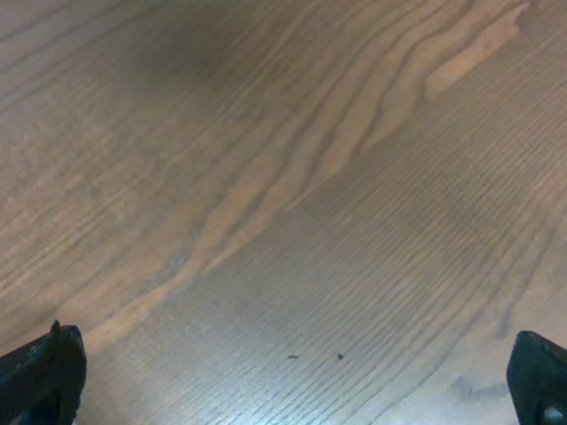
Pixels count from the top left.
In this picture, how far from the camera is point (468, 3) in inches?
It's roughly 13.6 in from the lens.
Are the camera and point (33, 172) separated by more than 8.9 in?
yes
How far away from the viewer does point (483, 283) sit in inches?
Around 12.9 in.
